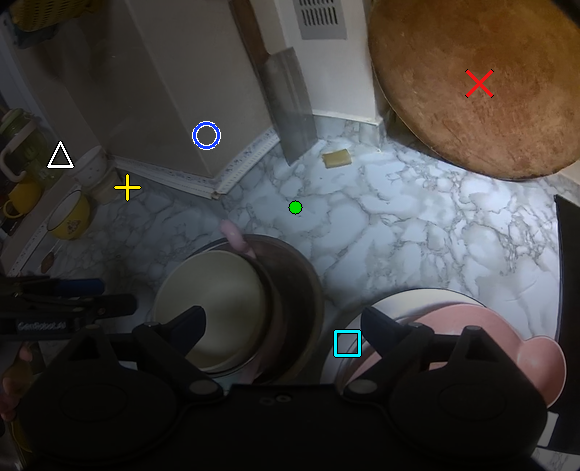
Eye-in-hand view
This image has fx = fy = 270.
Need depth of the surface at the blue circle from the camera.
0.330 m
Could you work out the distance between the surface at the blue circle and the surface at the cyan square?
0.304 m
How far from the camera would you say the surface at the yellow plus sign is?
0.589 m
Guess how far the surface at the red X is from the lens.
0.244 m
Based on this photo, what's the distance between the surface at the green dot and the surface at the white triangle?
0.706 m
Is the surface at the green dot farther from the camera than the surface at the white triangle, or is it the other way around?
The surface at the white triangle
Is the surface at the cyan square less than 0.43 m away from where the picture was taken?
Yes
